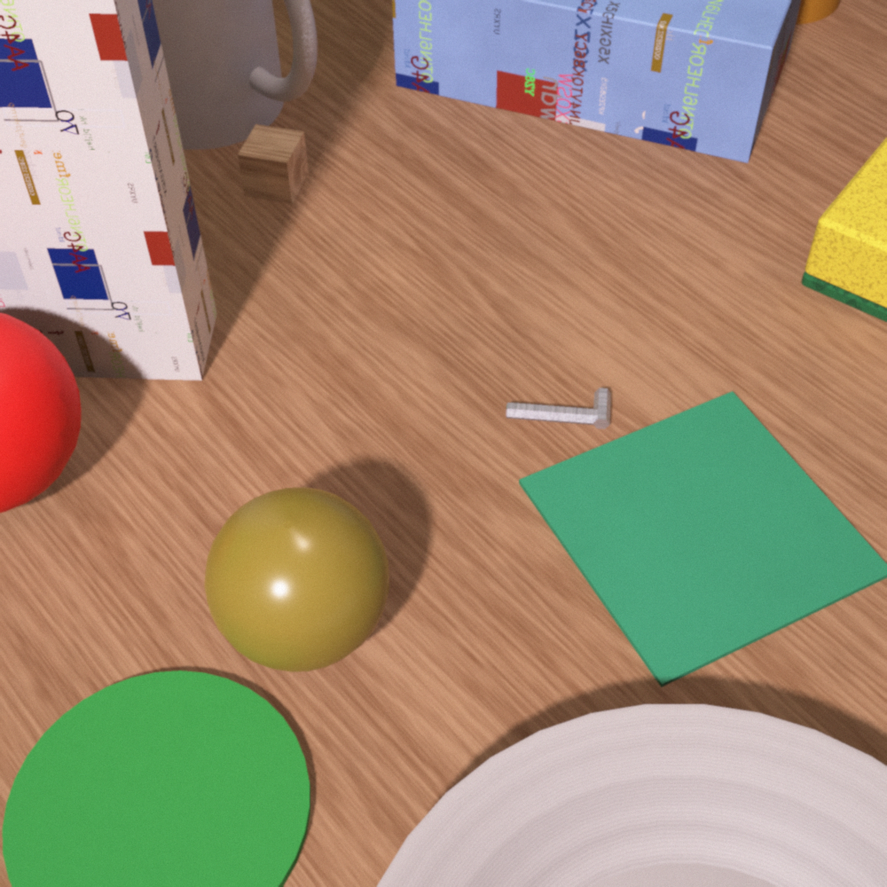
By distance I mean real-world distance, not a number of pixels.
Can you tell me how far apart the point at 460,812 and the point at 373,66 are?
15.49 inches

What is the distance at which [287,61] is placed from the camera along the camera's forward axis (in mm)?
619

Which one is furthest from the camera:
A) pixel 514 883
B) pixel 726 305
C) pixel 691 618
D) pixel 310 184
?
pixel 310 184

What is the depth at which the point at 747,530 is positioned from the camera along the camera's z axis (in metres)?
0.43

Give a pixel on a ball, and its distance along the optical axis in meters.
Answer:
[296, 579], 0.361 meters

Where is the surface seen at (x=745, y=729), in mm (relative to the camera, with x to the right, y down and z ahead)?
(87, 83, 364)

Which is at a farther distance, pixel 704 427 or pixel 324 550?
pixel 704 427

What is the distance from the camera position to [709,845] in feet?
1.17

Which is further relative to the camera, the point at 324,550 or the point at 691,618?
the point at 691,618

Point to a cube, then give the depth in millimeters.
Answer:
(273, 163), 534 millimeters

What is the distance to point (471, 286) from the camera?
20.26 inches

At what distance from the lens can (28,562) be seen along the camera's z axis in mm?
429

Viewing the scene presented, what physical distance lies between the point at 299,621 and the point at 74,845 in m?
0.09

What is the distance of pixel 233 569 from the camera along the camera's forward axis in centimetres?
36.6

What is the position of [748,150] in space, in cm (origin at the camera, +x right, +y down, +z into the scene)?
(13.5, -13.0, 55.8)

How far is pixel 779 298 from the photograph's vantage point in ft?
1.67

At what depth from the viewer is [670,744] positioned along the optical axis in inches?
14.32

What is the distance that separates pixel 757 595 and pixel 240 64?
32.0cm

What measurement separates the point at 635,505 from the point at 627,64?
21.7 cm
